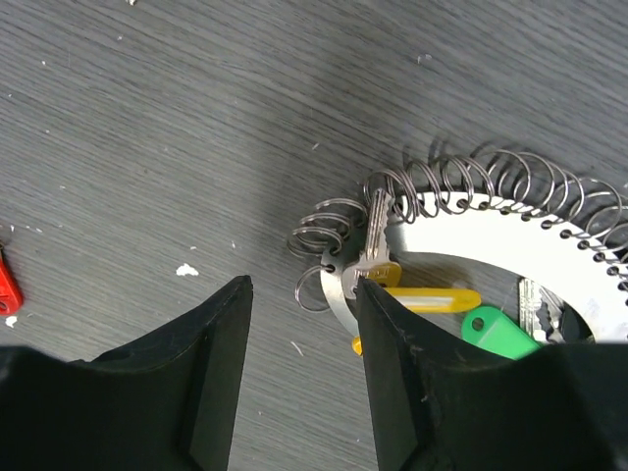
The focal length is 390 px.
Input: If a visual-servo error is the silver key near (374, 265)'s pixel position minus the coil near (524, 177)'s, does the x part of that error point right or left?
a: right
b: left
Output: b
Input: If I put my fingers on the left side of the silver key near (374, 265), from the camera's view, are they between the silver key near (374, 265) and the green tag near (489, 329)?
a: yes
b: no
Output: b
Input: Stitching this image onto the left end of a panorama, would the coil near (524, 177) sit nearer the stitch line than the far edge?
a: no
b: yes
Output: b
Input: If the photo were read like a map with north at the top, which of the green tag near (489, 329) or the coil near (524, 177) would be further south?
a: the green tag
b: the coil
Output: a
